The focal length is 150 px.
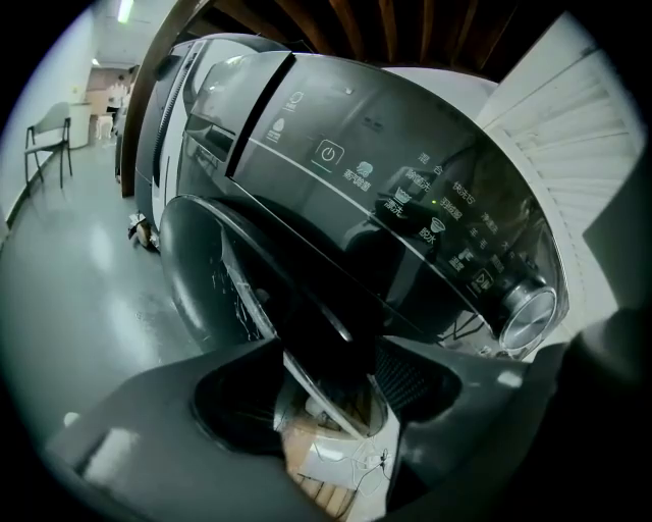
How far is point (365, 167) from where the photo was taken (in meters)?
0.083

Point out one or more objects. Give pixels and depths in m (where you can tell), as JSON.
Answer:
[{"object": "lit control panel", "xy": [409, 193], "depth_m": 0.080}, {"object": "shiny knob", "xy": [531, 311]}, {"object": "door", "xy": [219, 275]}]

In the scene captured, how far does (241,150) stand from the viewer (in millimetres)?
109

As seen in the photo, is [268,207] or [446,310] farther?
[268,207]

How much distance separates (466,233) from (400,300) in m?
0.062

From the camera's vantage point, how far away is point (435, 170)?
70 millimetres

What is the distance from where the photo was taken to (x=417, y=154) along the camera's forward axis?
70 mm

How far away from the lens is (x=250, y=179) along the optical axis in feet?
0.380

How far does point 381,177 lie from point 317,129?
0.055 meters

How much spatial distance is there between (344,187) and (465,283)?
10.4cm

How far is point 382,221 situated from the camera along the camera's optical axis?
9.1 centimetres

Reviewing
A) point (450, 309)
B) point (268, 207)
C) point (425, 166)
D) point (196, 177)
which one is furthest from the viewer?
point (196, 177)

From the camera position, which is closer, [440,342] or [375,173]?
[375,173]

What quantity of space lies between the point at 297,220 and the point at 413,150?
89 mm

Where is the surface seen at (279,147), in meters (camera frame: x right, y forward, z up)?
(-0.036, 0.097, 0.087)

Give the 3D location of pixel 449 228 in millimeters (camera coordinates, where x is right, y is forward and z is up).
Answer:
(74, 77, 20)

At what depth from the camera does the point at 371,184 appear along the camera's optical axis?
0.085 meters

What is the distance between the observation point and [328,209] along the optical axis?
0.330 ft
